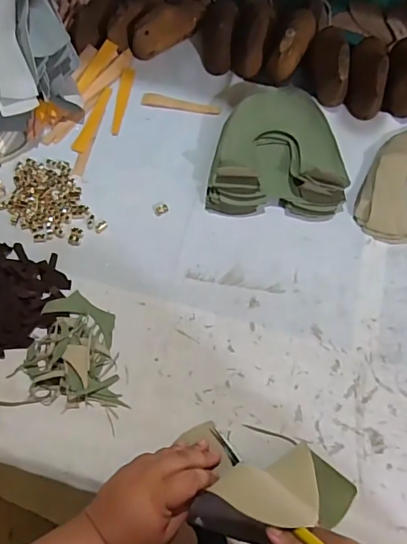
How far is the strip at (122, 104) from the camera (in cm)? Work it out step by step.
Edges: (129, 67), (113, 135)
Real size ≈ 10.1 cm
Size in pixels = √((129 - 113)² + (135 - 67)²) = 70 px
Focal length ≈ 450 px
Depth = focal length × real size / size in pixels = 450 × 10.1 / 70 = 64.9 cm
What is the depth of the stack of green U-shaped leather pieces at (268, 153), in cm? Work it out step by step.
Edges: (208, 180), (350, 180)
Real size ≈ 18.9 cm
Size in pixels = 350 - 208 = 142 px
Depth = focal length × real size / size in pixels = 450 × 18.9 / 142 = 59.9 cm
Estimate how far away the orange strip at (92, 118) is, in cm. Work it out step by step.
Edges: (111, 89), (76, 152)
Real size ≈ 10.4 cm
Size in pixels = √((111 - 76)² + (152 - 89)²) = 72 px
Depth = focal length × real size / size in pixels = 450 × 10.4 / 72 = 65.0 cm
